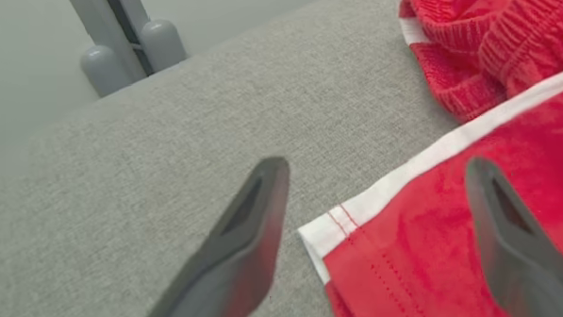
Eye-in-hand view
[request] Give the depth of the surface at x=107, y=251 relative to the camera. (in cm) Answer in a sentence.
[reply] The camera sees the surface at x=107, y=251 at a depth of 19.4 centimeters.
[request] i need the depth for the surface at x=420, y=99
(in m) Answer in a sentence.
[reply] From the lens, the surface at x=420, y=99 is about 0.210 meters away.
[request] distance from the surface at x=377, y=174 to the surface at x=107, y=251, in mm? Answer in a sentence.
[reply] As the crow flies, the surface at x=377, y=174 to the surface at x=107, y=251 is 107 millimeters.
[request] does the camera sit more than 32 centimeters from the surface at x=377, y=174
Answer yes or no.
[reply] no
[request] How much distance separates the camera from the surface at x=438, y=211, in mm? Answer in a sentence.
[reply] From where the picture was taken, the surface at x=438, y=211 is about 151 millimeters away.
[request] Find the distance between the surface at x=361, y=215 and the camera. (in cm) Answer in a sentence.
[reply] The depth of the surface at x=361, y=215 is 16.2 centimeters.
